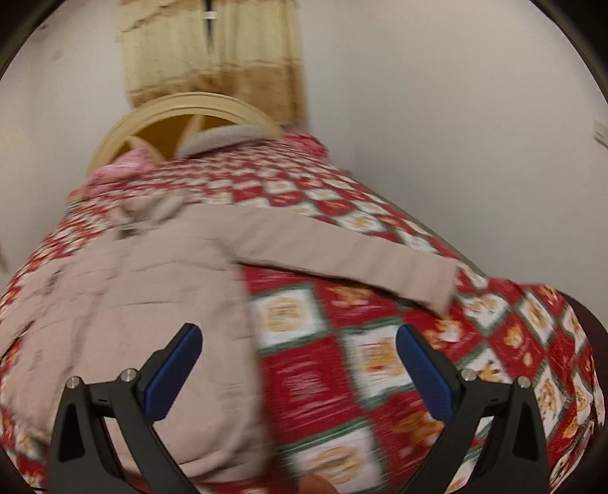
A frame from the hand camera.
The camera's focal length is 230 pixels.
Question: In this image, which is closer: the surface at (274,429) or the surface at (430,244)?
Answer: the surface at (274,429)

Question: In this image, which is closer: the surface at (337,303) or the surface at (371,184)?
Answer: the surface at (337,303)

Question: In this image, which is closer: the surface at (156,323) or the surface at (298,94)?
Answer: the surface at (156,323)

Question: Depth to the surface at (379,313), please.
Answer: roughly 25.7 centimeters

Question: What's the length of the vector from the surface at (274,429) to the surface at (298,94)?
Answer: roughly 202.6 centimeters

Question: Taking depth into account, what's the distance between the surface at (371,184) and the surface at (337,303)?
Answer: roughly 185.7 centimeters

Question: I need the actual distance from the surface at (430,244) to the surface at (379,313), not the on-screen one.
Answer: roughly 22.9 centimeters

